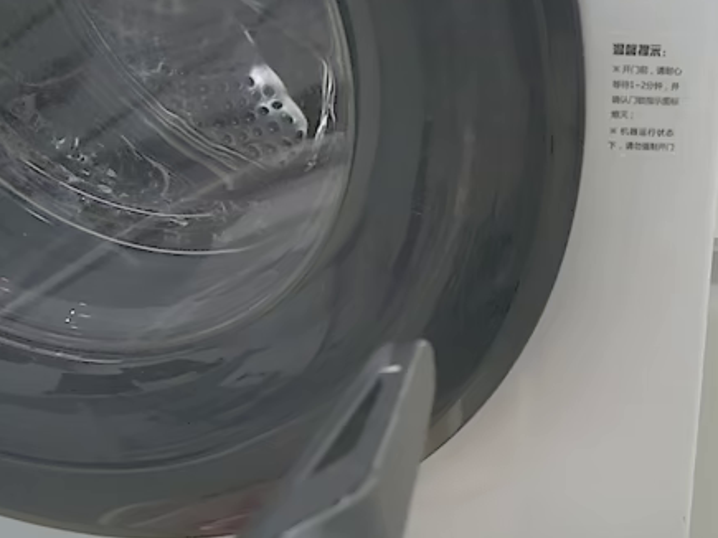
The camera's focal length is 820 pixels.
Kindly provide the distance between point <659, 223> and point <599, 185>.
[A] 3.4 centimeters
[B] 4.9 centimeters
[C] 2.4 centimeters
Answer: [A] 3.4 centimeters
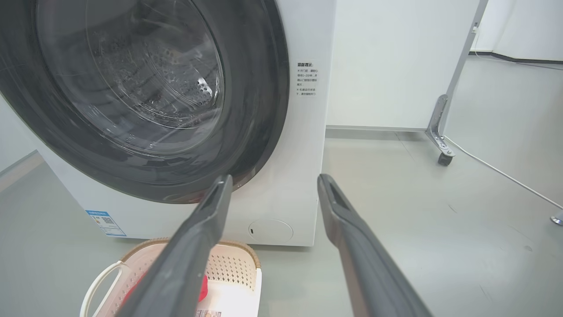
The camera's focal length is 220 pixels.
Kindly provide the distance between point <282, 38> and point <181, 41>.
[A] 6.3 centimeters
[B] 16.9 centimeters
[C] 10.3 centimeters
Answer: [B] 16.9 centimeters
